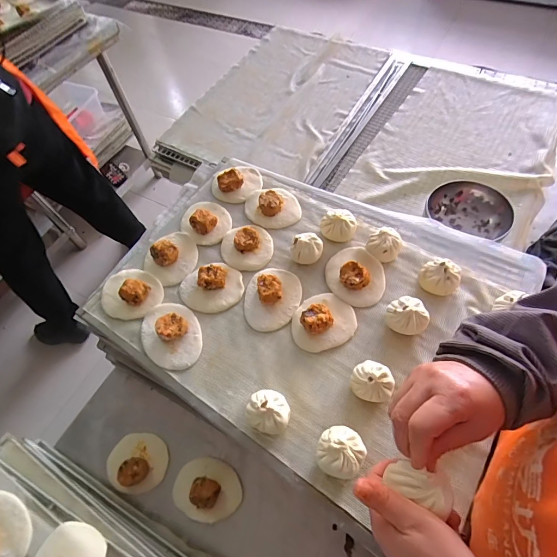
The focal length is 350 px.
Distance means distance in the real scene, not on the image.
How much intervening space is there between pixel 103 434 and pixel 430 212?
2.343 ft

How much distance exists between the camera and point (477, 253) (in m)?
0.565

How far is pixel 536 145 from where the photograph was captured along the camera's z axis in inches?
29.45

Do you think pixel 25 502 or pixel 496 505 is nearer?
pixel 496 505

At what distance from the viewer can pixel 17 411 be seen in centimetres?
153.7

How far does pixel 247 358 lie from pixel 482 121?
0.773 m

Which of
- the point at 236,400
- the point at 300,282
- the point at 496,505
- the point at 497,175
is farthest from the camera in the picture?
the point at 497,175

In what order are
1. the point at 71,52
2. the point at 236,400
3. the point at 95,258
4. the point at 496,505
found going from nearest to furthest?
the point at 496,505 → the point at 236,400 → the point at 71,52 → the point at 95,258

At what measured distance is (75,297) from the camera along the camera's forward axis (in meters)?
1.592

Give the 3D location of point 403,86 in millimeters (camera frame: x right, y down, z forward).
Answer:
(319, -488, 889)

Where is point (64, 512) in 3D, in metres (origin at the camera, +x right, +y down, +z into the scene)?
(-0.287, 0.312, 0.466)

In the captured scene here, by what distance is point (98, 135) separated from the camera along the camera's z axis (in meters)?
1.799

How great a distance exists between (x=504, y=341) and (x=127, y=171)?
1.884 meters

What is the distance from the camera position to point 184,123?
89.4cm

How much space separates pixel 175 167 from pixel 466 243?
0.668 m

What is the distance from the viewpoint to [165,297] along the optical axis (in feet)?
1.875

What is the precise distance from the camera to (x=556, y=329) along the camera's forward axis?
11.55 inches

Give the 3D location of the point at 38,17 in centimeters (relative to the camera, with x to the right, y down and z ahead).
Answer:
(-78.2, -84.9, 113.5)

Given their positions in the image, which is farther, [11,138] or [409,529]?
[11,138]

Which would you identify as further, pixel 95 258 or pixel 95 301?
pixel 95 258

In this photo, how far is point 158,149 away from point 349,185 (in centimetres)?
47.4

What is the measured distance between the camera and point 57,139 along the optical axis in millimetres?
1073

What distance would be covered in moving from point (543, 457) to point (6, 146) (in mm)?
1162
